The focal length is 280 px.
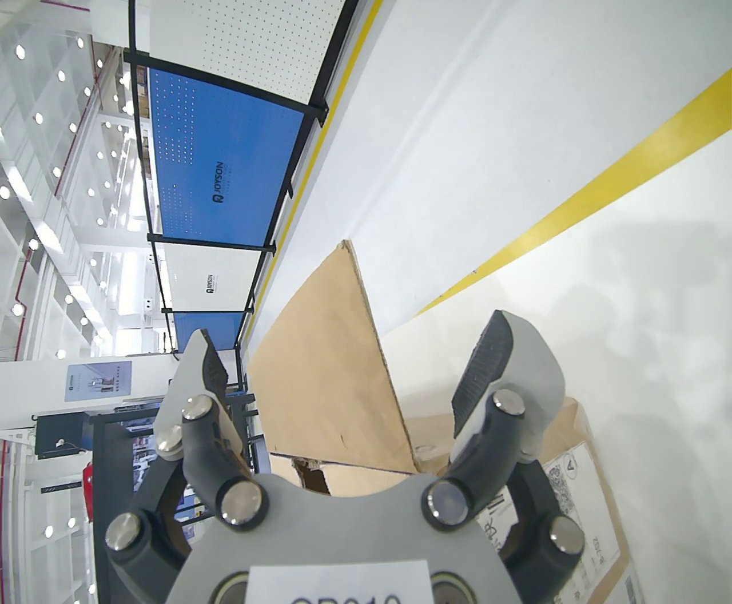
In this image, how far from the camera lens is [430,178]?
1100mm

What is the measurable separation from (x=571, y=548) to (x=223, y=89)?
7.220 feet

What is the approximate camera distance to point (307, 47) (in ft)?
5.001

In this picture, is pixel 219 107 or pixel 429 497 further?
pixel 219 107

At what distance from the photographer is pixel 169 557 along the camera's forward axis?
6.2cm

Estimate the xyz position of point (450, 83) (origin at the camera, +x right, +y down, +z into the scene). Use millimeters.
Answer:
(349, -834, 994)

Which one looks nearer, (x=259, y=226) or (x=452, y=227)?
(x=452, y=227)

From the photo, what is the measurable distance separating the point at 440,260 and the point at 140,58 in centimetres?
185.3

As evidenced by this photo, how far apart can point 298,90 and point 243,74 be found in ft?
1.113

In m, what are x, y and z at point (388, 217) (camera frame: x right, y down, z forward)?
(0.142, -0.412, 1.335)

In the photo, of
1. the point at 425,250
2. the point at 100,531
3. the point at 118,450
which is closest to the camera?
the point at 100,531

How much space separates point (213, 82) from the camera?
1523 millimetres

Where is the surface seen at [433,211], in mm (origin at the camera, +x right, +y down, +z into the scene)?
(299, -359, 1089)

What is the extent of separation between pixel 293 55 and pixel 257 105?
374mm

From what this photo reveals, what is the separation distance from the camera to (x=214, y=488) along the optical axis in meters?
0.067

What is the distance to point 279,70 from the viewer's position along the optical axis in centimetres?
158.7

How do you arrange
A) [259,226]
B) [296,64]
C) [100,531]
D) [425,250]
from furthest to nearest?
[259,226] → [296,64] → [425,250] → [100,531]

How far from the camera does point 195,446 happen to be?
0.243ft

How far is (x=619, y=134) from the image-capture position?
583 millimetres

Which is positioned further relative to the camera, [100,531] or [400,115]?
[400,115]

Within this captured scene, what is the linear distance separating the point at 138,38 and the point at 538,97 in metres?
1.873

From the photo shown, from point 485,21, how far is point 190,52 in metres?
1.493

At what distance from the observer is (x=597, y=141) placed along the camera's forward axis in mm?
622
